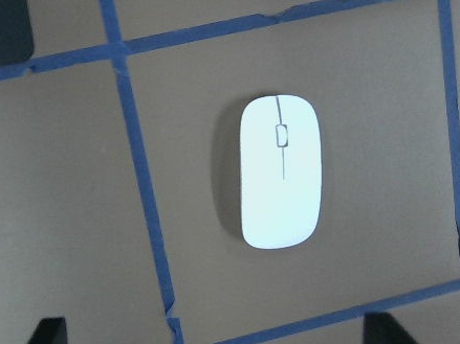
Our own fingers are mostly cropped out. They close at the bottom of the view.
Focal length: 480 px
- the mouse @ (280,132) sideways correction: right 5.9 cm
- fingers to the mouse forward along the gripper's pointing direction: 18.2 cm
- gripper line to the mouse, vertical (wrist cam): up 5.5 cm
